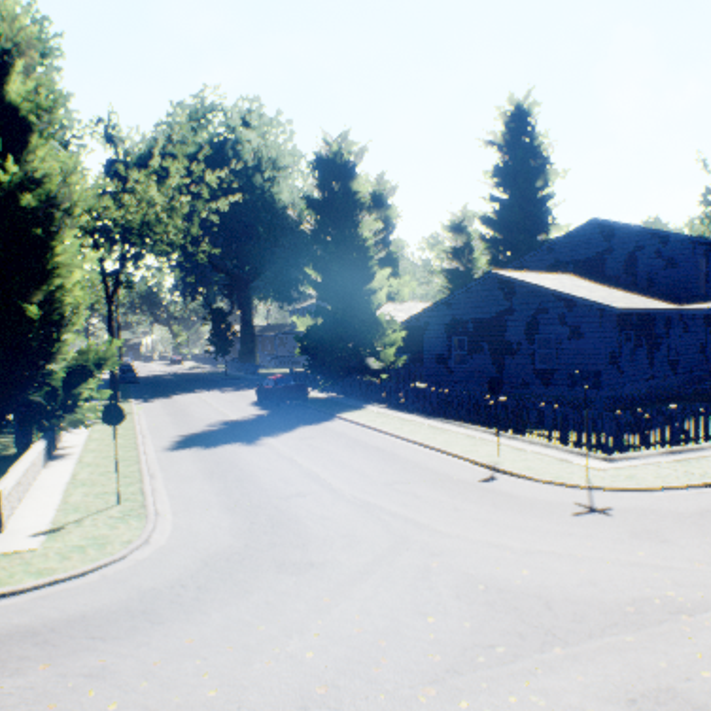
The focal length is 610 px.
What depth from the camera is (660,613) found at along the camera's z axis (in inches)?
312

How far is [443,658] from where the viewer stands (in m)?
6.93

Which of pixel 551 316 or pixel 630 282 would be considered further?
pixel 630 282

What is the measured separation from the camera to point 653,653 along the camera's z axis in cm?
698

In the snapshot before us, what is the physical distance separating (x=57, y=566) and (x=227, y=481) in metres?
6.40

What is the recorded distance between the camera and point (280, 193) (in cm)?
6596

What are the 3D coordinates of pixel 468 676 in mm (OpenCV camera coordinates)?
(1211, 3493, 6583)

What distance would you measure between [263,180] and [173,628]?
5865cm

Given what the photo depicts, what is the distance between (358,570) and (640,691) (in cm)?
442

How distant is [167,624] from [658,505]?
9930 millimetres

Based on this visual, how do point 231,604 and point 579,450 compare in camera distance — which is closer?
point 231,604

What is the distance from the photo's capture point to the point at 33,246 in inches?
800

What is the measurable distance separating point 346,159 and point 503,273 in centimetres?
1296

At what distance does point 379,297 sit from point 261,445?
18026mm

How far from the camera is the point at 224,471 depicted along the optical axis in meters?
17.3

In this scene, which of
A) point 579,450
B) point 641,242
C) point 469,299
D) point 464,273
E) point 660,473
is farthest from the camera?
point 464,273

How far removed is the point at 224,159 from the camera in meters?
62.1

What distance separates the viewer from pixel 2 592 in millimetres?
8917

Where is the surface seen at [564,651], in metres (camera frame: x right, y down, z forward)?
(2.41, 3.43, 7.06)

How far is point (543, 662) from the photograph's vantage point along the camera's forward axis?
683 cm

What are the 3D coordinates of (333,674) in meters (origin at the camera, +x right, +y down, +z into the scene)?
(-0.25, 3.54, 6.66)

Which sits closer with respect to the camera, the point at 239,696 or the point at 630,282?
the point at 239,696

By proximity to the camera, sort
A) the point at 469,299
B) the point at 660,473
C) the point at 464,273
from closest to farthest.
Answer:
the point at 660,473 < the point at 469,299 < the point at 464,273
